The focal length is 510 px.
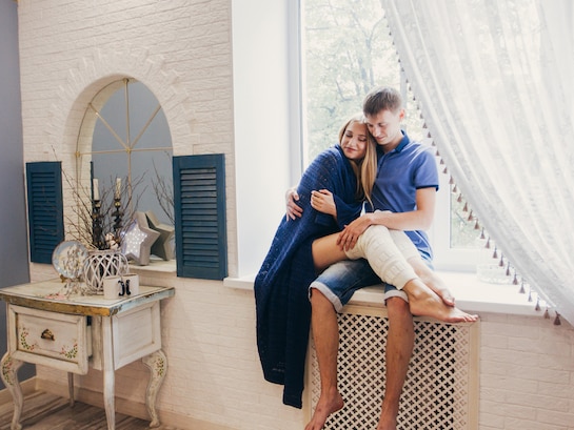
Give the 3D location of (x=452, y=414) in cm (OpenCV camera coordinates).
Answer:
(65, 79, 201)

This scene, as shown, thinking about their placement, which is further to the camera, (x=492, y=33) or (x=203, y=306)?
(x=203, y=306)

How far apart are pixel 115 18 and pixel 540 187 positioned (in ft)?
7.39

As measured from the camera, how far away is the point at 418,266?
79.2 inches

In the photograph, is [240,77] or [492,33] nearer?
[492,33]

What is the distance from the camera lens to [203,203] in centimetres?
253

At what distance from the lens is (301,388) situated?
7.29ft

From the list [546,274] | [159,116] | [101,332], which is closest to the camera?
[546,274]

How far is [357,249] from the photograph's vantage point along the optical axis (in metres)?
2.07

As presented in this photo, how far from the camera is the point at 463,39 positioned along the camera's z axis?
1808 millimetres

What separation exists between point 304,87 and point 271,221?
30.5 inches

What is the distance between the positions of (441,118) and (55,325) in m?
1.99

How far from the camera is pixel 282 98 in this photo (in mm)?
2793

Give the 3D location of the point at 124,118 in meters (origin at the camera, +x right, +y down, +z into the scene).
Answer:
(-0.93, -0.56, 2.92)

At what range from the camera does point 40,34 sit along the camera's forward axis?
2.99 meters

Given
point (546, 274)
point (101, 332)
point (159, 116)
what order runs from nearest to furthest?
point (546, 274) < point (101, 332) < point (159, 116)

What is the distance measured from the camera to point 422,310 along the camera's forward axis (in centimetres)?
184

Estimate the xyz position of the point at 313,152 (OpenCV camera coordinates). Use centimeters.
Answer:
(15, -35, 285)

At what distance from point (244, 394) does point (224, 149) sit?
1.21m

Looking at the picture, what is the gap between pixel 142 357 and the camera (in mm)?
2653

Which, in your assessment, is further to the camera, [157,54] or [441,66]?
[157,54]

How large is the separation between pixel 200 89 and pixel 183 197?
0.54m

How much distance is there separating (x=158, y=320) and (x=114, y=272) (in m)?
0.34
